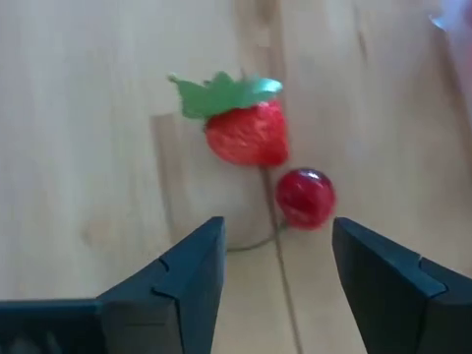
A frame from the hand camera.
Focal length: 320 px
**Question:** Width of the small red berry @ (305, 192) please. Measure in meters. Number only.
**Answer:** 0.022

**Question:** Camera distance of the small red berry @ (305, 192) in meters? Number only.
**Answer:** 0.124

**Question:** Distance from the strawberry @ (235, 104) to the small red berry @ (305, 192) in meters? Number only.
**Answer:** 0.042

**Question:** Quick one: depth of the strawberry @ (235, 104) in meters? Number only.
**Answer:** 0.115

